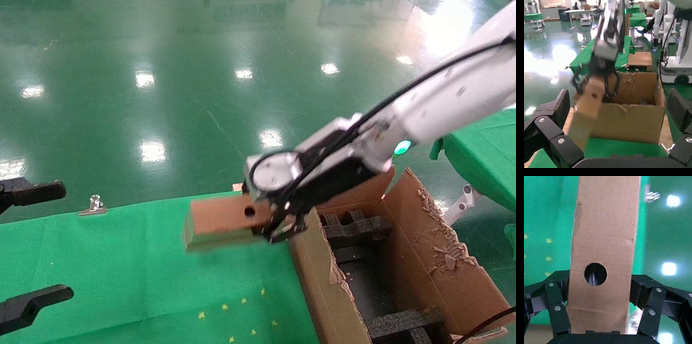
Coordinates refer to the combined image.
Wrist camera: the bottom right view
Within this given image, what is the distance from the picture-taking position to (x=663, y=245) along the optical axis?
60.0 centimetres

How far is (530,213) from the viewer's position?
1.389 ft

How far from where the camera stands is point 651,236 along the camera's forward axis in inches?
22.94

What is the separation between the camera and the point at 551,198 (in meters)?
0.45

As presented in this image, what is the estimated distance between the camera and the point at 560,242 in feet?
1.47

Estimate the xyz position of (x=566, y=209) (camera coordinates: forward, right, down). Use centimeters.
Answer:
(46.2, -12.8, -15.7)

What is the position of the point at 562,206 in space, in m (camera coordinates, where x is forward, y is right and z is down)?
(0.457, -0.142, -0.165)

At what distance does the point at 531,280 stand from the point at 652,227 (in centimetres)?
45.5

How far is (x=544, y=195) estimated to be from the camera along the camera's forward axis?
44.1 cm

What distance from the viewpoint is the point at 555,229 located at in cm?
44.6

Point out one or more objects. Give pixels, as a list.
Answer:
- box [604, 235]

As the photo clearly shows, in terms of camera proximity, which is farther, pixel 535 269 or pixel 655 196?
pixel 655 196

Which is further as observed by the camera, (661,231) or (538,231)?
(661,231)

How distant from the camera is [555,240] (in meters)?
0.44

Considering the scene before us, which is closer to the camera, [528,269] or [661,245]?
[528,269]

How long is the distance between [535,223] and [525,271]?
14.5 centimetres

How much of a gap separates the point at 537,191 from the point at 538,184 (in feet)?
0.07

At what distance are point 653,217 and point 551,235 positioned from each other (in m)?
0.38
